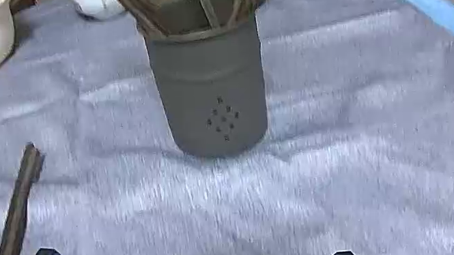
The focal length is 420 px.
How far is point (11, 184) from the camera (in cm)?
31.7
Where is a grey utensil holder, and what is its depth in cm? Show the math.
Position in the image: (212, 89)
Edges: (156, 86), (261, 68)
Span in the image = sqrt((261 - 156)^2 + (86 - 68)^2) = 107 px
Actual span: about 7.0 cm
Depth = focal length * actual span / span in the image = 420 * 7.0 / 107 = 27.5 cm
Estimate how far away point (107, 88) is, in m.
0.402
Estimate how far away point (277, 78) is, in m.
0.358
